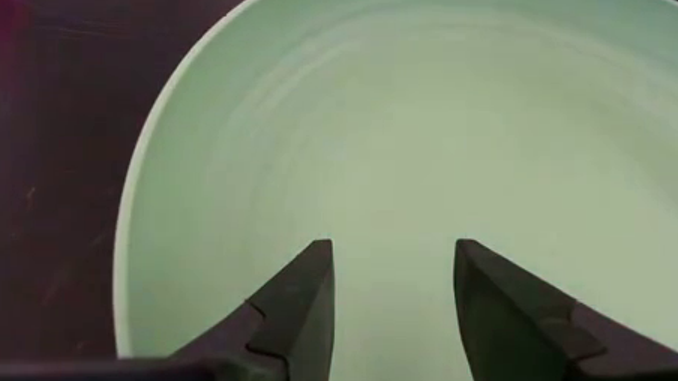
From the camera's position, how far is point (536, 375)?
69 millimetres

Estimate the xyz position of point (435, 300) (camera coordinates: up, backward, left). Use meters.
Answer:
(-0.034, -0.148, -0.030)

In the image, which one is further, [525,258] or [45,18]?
[45,18]

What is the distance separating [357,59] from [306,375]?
0.140 m

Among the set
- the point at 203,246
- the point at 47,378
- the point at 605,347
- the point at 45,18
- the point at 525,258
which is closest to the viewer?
the point at 47,378

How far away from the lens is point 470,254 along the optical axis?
0.096m

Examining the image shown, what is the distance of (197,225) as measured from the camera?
13.7cm

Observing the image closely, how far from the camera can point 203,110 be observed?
148 millimetres

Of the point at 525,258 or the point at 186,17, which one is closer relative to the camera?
the point at 525,258

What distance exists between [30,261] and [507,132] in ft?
0.554

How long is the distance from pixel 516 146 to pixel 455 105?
2.8 centimetres

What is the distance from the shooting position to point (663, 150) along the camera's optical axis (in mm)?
192

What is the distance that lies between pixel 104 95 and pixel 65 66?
2.1cm

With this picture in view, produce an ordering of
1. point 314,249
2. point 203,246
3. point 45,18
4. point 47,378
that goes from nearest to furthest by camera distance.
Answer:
point 47,378 < point 314,249 < point 203,246 < point 45,18

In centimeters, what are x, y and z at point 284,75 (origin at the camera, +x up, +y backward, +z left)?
(4.0, -17.0, 1.9)

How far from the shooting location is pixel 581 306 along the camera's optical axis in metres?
0.073

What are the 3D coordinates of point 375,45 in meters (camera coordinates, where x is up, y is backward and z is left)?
(0.056, -0.190, -0.015)

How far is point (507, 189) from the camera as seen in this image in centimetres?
17.6

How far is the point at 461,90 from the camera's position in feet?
0.643

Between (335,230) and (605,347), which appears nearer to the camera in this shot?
(605,347)

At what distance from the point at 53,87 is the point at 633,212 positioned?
0.217 meters

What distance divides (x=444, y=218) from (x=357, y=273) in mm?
39

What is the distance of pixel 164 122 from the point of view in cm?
13.6
